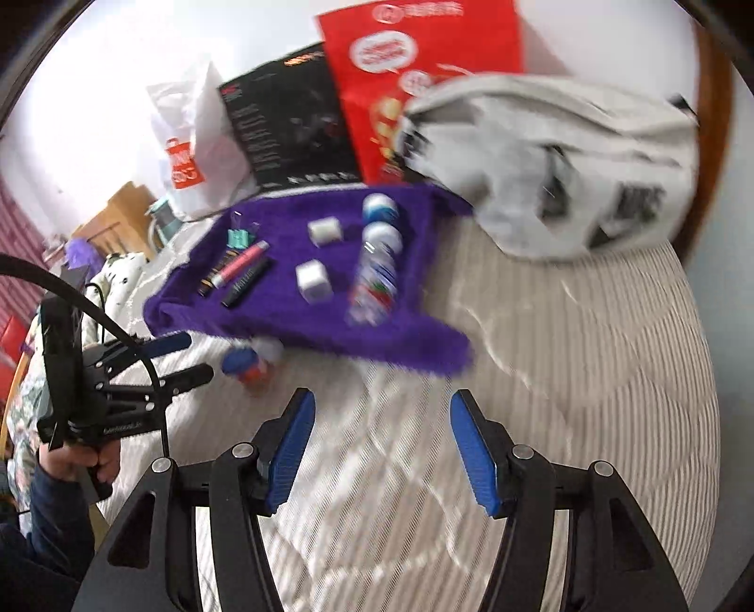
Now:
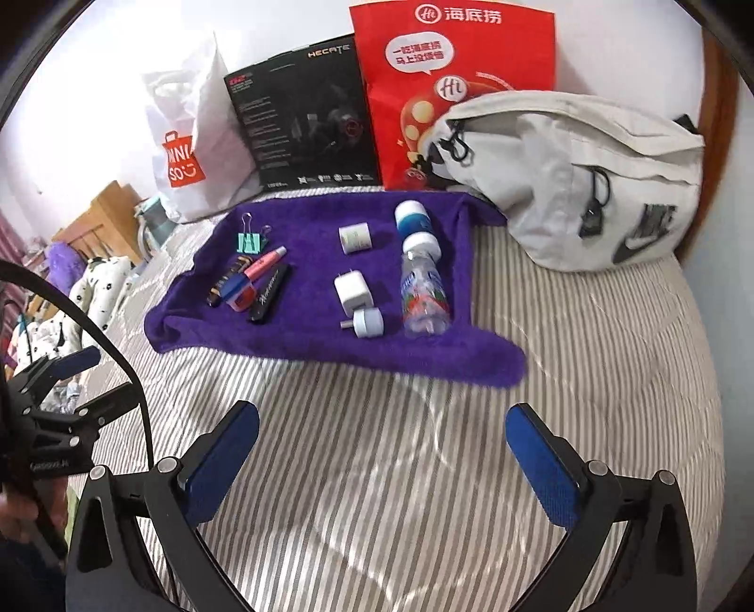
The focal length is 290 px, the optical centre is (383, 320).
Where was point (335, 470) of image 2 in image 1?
hidden
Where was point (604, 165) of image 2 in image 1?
[566, 142]
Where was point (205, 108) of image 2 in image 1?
[201, 116]
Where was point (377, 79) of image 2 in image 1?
[346, 81]
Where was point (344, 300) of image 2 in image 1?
[304, 289]
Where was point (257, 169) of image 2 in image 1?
[253, 171]
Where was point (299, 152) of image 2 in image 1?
[288, 154]
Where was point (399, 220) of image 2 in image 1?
[365, 214]
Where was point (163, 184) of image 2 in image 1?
[169, 185]
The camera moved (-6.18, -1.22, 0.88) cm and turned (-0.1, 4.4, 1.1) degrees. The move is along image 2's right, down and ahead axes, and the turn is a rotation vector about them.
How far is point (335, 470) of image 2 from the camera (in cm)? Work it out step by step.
In image 1: hidden, so can't triangulate
Estimated depth ≈ 19.5 cm
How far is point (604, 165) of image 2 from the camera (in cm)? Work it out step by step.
In image 1: (566, 142)
Lens distortion: too large to triangulate
Estimated depth ≈ 16.9 cm
